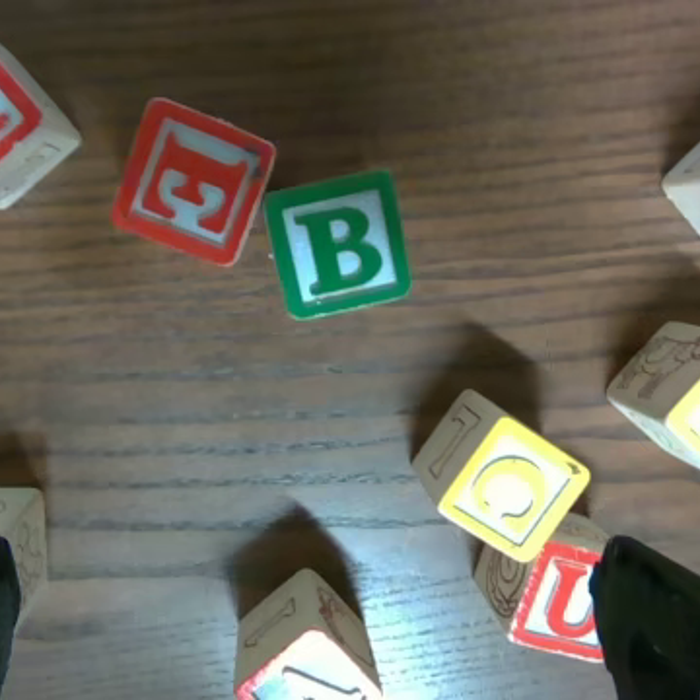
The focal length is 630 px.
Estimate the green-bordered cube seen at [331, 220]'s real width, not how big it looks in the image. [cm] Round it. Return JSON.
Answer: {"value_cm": 3}
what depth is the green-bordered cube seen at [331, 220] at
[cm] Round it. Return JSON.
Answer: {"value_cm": 14}
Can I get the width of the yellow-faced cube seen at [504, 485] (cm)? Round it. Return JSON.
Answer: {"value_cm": 4}
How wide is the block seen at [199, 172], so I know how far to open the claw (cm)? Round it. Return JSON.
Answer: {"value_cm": 3}
